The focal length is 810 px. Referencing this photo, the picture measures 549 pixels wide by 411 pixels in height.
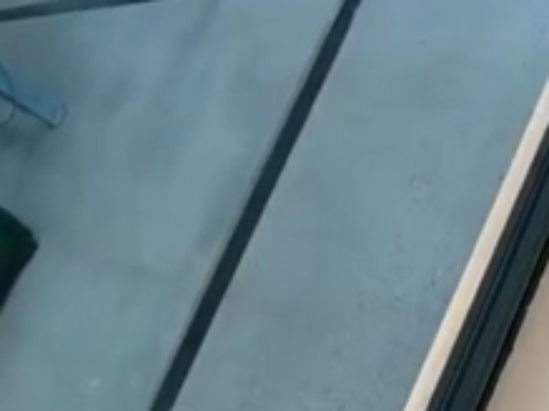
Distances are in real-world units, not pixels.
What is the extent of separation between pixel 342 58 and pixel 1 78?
1.107 meters

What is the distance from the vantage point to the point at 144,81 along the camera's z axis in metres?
2.467

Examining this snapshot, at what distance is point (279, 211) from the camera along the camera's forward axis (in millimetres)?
1728

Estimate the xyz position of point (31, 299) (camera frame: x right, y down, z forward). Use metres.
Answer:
(-0.615, 0.248, 2.185)

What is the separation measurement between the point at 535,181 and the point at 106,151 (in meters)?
2.055

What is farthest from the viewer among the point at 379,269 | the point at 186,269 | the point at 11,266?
the point at 11,266

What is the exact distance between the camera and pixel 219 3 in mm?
2440

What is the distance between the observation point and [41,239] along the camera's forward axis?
2319mm

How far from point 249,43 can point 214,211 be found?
1.803 ft

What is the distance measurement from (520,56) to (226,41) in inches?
38.12

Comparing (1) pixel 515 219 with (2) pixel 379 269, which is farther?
(2) pixel 379 269

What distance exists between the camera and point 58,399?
1.854 meters

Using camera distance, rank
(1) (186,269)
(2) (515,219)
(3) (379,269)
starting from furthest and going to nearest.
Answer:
1. (1) (186,269)
2. (3) (379,269)
3. (2) (515,219)

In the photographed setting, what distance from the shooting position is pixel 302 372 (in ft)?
4.697

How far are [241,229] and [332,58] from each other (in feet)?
1.533

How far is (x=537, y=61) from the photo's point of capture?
149.5cm

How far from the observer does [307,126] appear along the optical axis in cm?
184.4

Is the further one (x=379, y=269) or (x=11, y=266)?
(x=11, y=266)

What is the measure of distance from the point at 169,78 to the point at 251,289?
0.925m

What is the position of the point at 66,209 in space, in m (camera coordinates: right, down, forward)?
(-0.555, 0.018, 2.335)

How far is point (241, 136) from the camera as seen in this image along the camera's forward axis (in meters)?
1.981

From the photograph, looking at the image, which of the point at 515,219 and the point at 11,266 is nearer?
the point at 515,219

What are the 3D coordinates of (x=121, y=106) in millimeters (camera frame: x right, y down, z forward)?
(-424, -275, 2467)
